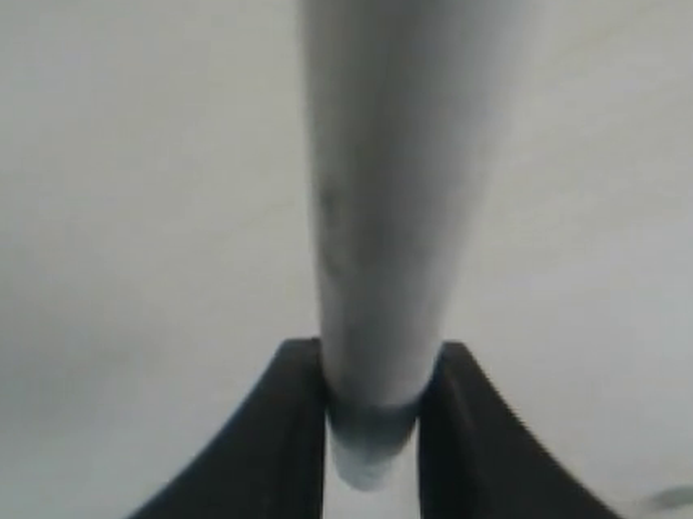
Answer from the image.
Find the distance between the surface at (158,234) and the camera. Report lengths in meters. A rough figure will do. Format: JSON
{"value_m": 0.18}
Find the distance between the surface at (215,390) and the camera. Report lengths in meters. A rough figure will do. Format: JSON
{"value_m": 0.21}
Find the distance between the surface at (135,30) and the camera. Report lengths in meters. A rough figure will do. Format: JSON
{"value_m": 0.15}
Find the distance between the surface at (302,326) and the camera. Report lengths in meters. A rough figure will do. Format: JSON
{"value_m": 0.20}
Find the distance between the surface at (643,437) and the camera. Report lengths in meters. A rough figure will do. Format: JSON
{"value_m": 0.23}
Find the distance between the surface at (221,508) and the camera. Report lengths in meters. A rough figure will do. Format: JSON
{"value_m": 0.08}
